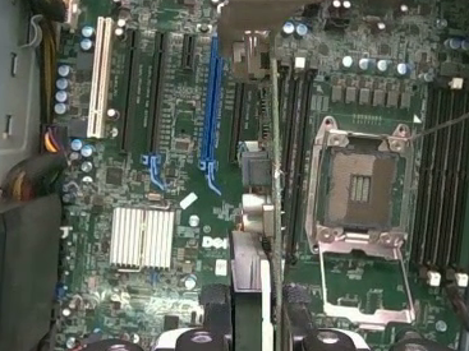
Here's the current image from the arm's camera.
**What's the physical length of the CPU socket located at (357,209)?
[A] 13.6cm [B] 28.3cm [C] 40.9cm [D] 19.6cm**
[A]

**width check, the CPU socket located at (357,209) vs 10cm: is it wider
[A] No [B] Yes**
[A]

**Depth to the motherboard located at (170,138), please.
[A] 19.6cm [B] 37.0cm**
[B]

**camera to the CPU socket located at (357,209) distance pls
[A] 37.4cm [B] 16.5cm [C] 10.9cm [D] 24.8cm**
[A]

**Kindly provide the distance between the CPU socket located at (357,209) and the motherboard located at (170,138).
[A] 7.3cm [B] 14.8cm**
[B]

